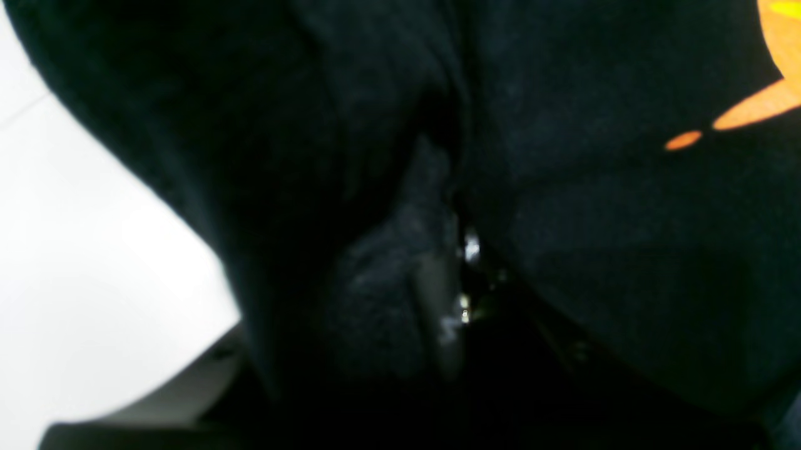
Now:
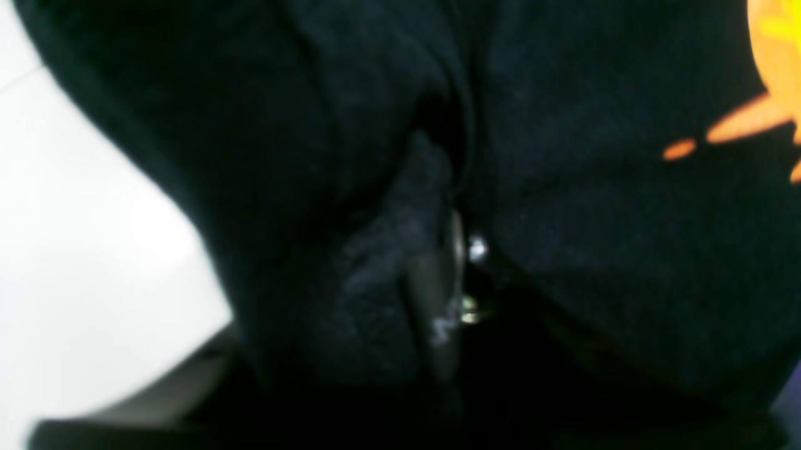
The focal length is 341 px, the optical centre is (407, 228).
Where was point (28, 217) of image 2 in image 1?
out of view
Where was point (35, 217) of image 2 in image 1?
out of view
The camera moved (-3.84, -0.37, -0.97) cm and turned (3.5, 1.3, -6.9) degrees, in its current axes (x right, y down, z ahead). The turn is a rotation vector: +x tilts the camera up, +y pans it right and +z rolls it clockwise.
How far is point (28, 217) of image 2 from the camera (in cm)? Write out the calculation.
In image 1: out of view, so can't triangulate
Estimated depth ≈ 15.8 cm
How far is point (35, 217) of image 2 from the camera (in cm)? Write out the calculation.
In image 1: out of view, so can't triangulate
Estimated depth ≈ 15.8 cm
